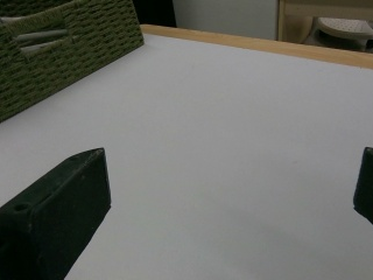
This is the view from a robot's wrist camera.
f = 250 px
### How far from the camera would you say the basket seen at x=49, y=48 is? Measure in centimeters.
Around 43.5 centimeters

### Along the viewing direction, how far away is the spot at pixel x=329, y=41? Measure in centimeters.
Around 165.1 centimeters

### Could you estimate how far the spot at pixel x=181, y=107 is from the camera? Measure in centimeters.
Around 35.8 centimeters

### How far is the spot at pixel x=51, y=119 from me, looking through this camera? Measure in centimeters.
Around 39.9 centimeters

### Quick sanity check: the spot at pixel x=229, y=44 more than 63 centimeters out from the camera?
Nope

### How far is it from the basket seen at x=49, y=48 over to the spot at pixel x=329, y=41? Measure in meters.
Around 1.790 meters

